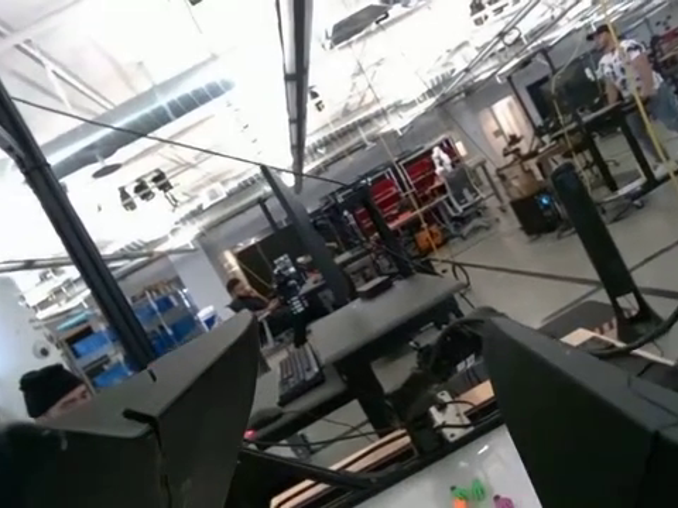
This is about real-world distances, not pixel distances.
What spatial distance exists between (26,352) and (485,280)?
3.878 metres

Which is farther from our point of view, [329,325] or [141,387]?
[329,325]

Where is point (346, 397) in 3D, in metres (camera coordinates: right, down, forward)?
(0.020, 0.368, 1.171)

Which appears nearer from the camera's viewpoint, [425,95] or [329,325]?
[329,325]

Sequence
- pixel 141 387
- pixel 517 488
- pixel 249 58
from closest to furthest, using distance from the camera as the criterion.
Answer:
pixel 141 387 → pixel 517 488 → pixel 249 58

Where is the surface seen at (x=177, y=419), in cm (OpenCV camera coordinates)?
(-2.3, 2.3, 6.3)

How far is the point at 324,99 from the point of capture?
4.280 meters

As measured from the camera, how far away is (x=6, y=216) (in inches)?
126.24

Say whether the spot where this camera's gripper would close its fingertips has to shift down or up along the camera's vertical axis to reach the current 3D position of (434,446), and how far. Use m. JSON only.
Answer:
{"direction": "down", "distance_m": 0.321}

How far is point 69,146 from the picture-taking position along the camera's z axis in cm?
299.2

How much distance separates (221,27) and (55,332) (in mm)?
2711

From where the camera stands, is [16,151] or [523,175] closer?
[16,151]

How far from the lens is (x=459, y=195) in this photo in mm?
4464

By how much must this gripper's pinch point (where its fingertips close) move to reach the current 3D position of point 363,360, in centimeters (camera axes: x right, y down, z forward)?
(5.4, 25.4, 106.4)

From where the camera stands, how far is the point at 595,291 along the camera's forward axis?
118.57 inches

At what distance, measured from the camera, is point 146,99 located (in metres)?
3.166

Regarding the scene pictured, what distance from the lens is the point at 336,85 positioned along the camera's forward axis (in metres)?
4.262

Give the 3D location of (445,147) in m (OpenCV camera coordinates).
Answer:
(1.023, -1.024, 4.407)

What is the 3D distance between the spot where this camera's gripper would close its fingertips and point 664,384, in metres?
0.685

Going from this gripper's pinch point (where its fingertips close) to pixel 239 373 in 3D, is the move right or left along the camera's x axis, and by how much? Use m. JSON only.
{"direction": "left", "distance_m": 0.029}

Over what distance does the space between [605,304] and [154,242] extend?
362.4cm

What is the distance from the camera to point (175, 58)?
324.3 cm

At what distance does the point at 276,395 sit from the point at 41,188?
82.4 cm

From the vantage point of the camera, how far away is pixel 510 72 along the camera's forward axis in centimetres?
424.4

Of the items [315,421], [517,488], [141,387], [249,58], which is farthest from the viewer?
[249,58]

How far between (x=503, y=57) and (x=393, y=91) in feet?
3.458

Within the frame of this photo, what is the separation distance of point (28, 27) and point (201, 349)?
2.986 metres
